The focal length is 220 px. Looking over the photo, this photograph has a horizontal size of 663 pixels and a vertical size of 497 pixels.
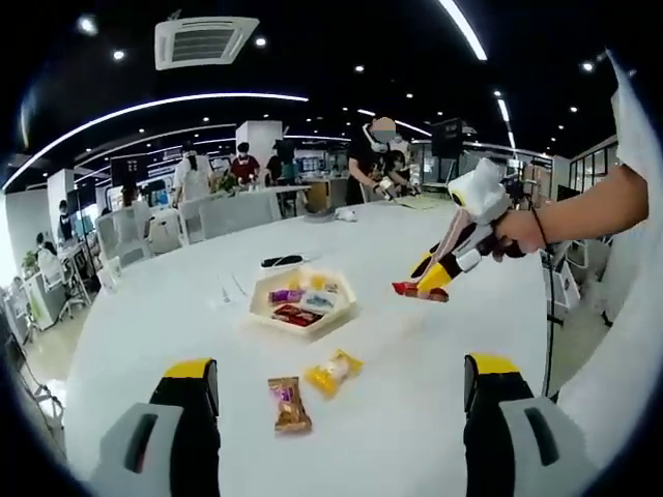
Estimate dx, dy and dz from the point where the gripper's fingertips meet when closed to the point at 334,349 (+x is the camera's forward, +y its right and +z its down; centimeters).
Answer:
(19.9, -0.2, 9.5)

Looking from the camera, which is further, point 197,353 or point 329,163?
point 329,163

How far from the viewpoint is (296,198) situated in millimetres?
4351

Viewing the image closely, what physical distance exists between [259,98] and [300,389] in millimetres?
5418

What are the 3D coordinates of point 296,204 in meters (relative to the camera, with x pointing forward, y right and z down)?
(4.410, -0.841, -1.088)

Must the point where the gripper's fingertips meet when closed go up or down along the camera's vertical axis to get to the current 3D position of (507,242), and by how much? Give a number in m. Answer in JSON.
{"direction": "up", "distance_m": 0.071}

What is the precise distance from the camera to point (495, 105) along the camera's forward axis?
2967mm

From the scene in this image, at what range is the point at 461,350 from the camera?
29.0 centimetres

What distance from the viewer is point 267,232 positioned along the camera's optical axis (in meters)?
0.95

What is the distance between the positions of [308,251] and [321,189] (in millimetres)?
4319

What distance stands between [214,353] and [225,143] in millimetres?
6685

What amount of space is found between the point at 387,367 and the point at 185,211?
1.86m

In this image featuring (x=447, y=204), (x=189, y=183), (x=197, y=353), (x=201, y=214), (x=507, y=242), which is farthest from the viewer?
(x=189, y=183)

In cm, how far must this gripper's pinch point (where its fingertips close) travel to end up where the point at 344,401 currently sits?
17.2

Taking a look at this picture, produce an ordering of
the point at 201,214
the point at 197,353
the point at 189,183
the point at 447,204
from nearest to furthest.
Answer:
1. the point at 197,353
2. the point at 201,214
3. the point at 447,204
4. the point at 189,183

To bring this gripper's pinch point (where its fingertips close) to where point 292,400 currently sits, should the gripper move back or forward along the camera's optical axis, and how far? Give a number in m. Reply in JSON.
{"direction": "forward", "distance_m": 0.092}

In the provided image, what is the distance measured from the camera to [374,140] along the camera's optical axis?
153.3cm

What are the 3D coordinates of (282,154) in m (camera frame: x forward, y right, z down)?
(3.768, -1.049, -1.948)

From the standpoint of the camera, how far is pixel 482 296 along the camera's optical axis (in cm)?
41.9

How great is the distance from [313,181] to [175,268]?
4498 millimetres

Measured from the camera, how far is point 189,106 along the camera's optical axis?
9.847 ft

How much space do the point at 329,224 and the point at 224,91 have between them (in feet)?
12.47

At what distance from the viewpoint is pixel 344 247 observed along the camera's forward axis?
730 millimetres

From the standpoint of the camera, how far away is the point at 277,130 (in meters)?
5.15

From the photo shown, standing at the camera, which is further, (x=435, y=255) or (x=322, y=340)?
(x=322, y=340)

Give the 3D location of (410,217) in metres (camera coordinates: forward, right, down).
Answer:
(1.110, 0.391, -0.207)

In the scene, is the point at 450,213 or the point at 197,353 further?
the point at 450,213
